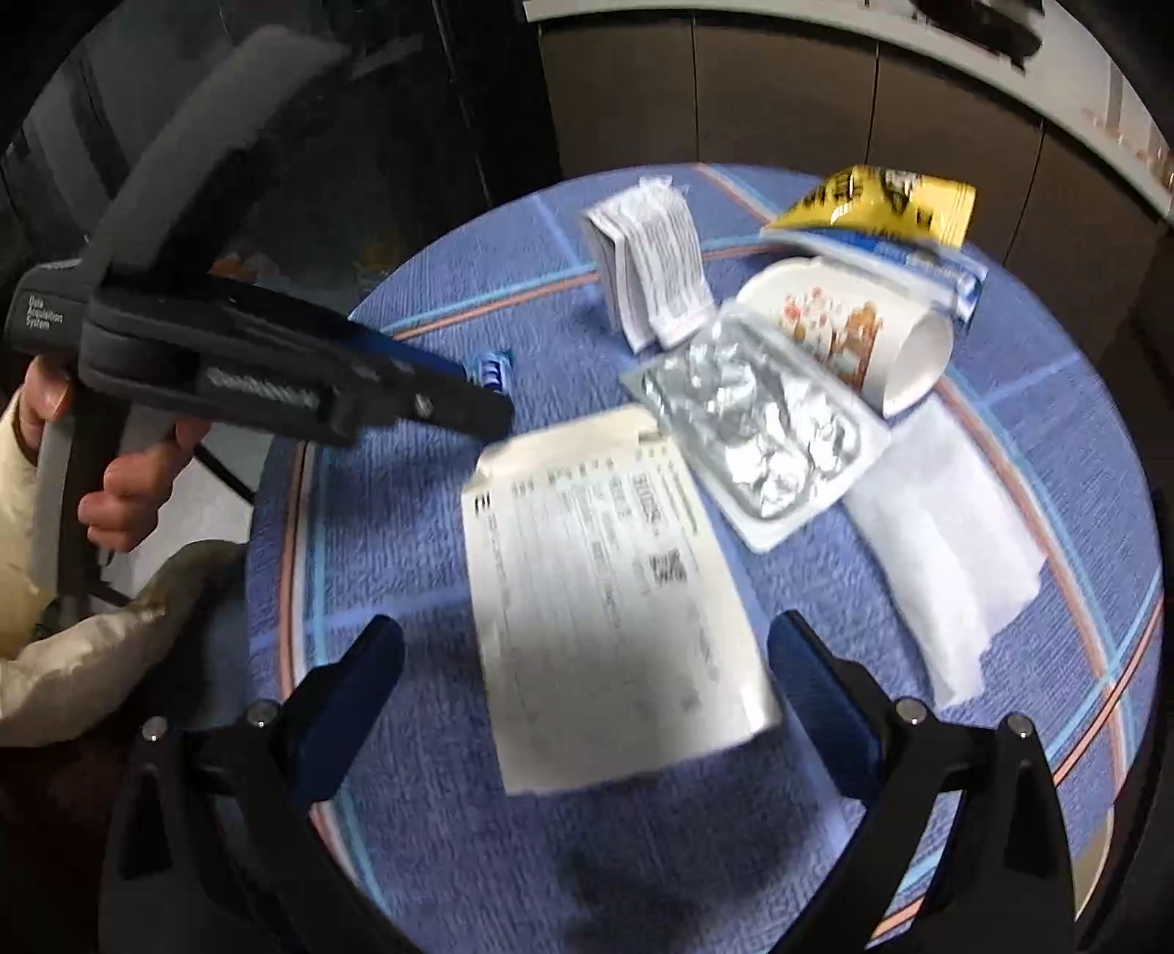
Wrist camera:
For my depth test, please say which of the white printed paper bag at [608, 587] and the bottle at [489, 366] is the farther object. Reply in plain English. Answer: Comparing the white printed paper bag at [608, 587] with the bottle at [489, 366], the object at greater depth is the bottle.
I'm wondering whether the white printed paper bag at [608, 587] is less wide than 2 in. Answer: nope
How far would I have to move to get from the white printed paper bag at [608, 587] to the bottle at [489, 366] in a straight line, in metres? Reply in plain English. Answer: In the real scene, the white printed paper bag at [608, 587] and the bottle at [489, 366] are separated by 0.119 m, point to point.
